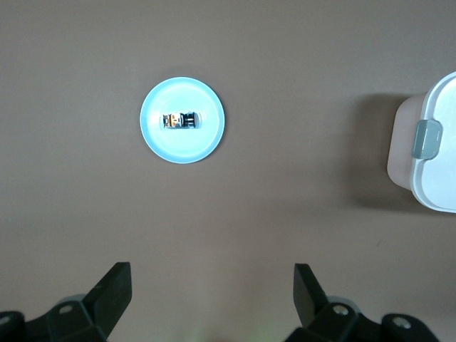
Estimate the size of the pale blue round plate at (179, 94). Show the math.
True size ≈ 18.6 cm
Edge pixels: (163, 158), (201, 81)
Size in the image = √((201 - 163)² + (158 - 81)²) = 86 px
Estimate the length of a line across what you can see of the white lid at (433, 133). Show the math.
True size ≈ 20.9 cm
Edge pixels: (433, 86), (433, 209)
Size in the image = 209 - 86 = 123 px
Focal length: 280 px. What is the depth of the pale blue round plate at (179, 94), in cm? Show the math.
Depth = focal length · true size / size in the image = 280 · 18.6 / 86 = 60.6 cm
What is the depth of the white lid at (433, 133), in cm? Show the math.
Depth = focal length · true size / size in the image = 280 · 20.9 / 123 = 47.6 cm
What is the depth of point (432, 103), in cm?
45.1
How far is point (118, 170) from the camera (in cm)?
63.7
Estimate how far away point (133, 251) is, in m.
0.664
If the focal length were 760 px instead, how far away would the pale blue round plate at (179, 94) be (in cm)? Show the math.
Depth = focal length · true size / size in the image = 760 · 18.6 / 86 = 164.4 cm
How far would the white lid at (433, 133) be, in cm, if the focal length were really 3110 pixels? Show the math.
Depth = focal length · true size / size in the image = 3110 · 20.9 / 123 = 528.4 cm
